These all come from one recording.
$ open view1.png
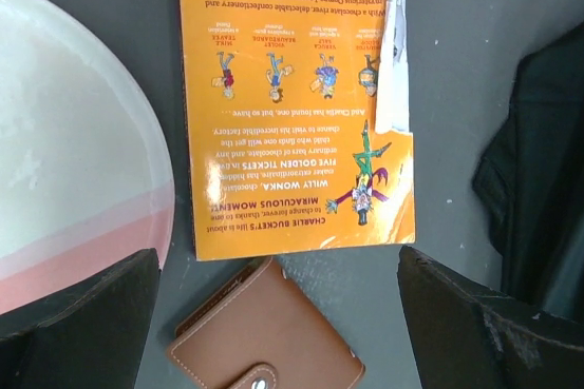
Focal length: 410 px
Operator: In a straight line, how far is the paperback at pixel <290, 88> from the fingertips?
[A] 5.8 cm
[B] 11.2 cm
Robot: B
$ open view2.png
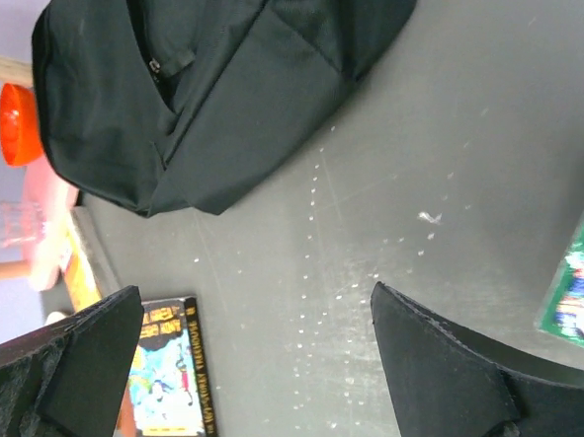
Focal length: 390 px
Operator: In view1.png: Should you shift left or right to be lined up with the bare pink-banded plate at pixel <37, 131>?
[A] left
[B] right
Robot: A
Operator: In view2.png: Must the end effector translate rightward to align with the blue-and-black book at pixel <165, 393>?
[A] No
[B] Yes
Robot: A
